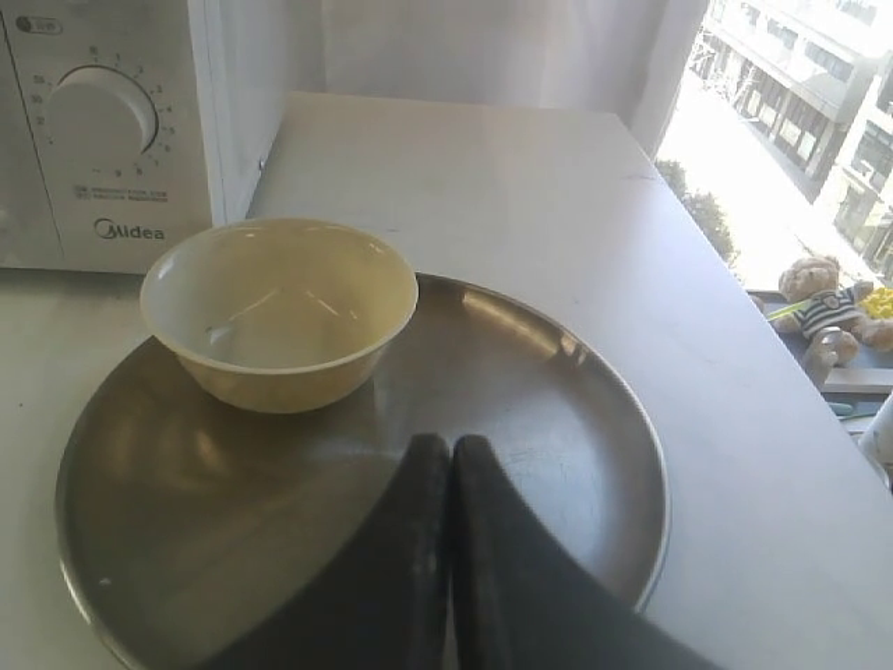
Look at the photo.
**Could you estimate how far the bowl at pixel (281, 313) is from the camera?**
14.2 in

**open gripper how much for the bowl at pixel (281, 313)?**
4.5 in

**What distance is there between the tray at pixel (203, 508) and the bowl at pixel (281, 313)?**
4.9 in

